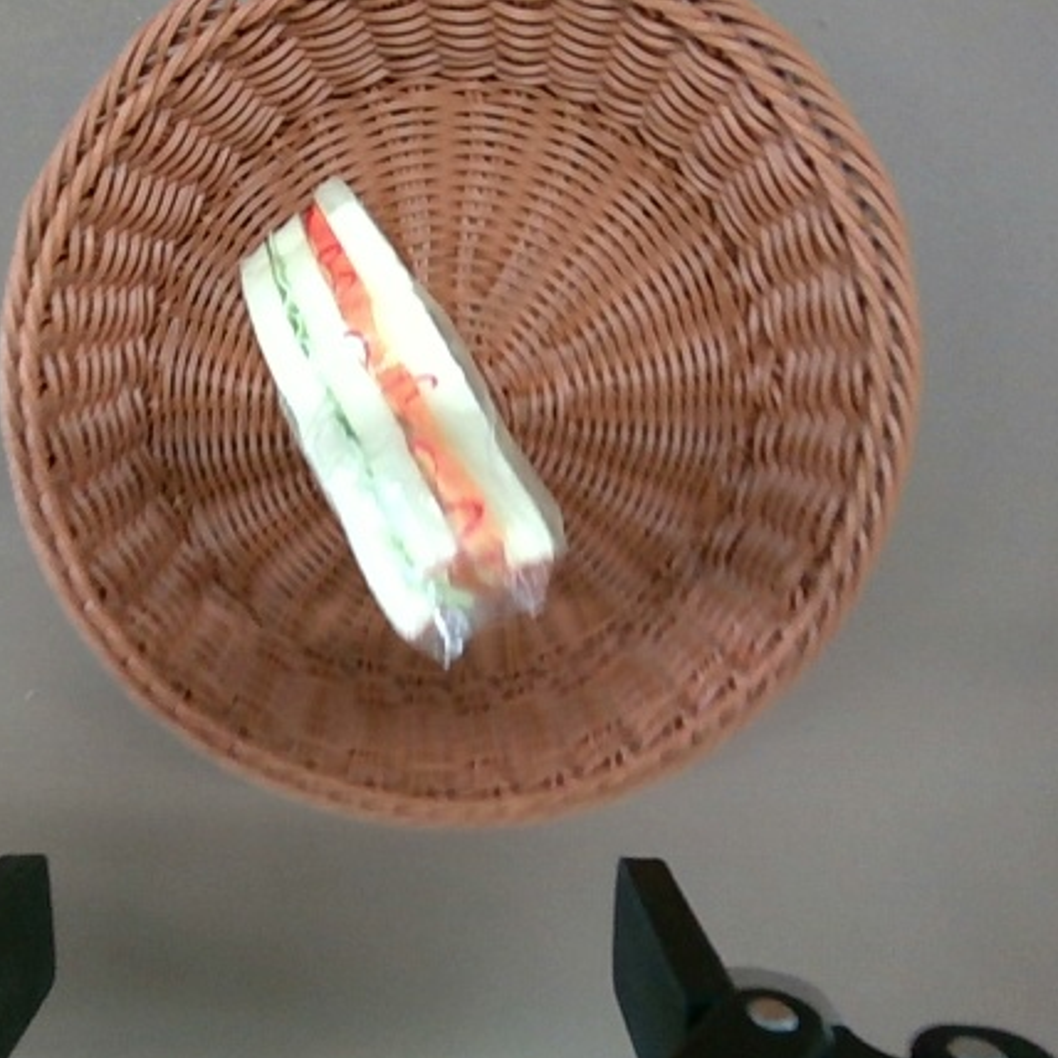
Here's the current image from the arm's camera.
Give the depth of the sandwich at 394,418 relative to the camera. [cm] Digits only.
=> 26.3
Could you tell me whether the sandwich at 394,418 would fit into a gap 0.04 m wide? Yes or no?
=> no
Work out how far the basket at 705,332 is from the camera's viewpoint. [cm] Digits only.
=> 33.5
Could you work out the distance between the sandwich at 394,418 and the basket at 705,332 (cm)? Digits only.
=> 13.6
